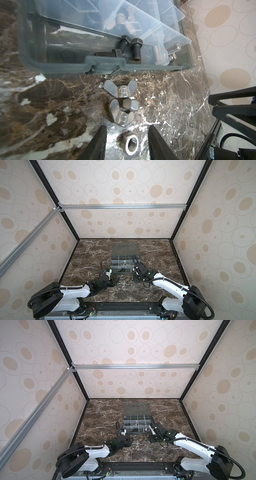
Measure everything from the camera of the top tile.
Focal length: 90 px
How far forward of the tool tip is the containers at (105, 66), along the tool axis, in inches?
The containers at (105, 66): 0.7 in.
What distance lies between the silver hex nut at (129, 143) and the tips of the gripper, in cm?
That's about 5.2 cm.
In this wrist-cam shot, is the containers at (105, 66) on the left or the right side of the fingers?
Left, judging by the image.
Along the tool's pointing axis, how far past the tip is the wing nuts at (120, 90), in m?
The wing nuts at (120, 90): 0.046 m.
